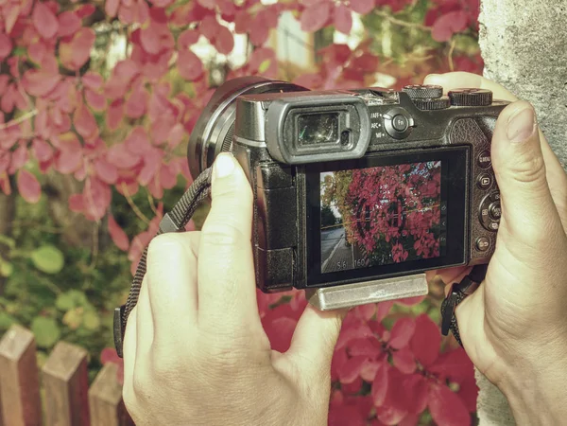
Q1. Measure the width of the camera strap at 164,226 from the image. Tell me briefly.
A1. roughly 16 mm

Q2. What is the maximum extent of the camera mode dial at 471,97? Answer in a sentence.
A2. I make the camera mode dial at 471,97 about 18 mm.

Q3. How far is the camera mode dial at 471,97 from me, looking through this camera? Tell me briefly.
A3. Estimated at 480 mm.

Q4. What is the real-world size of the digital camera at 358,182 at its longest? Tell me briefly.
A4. Maybe 125 mm.

